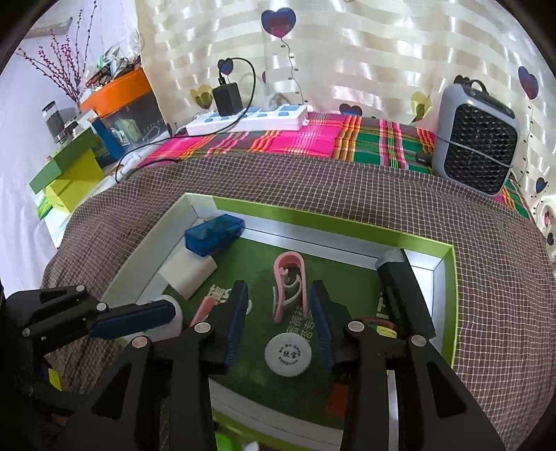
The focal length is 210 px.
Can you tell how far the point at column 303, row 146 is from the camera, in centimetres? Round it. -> Around 29 cm.
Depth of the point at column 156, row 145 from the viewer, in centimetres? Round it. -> Around 44 cm.
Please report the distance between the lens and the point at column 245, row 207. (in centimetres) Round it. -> Around 18 cm.
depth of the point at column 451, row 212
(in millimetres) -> Around 172 mm.
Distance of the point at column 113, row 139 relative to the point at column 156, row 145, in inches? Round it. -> Around 6 in.
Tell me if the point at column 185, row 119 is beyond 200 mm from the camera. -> Yes.
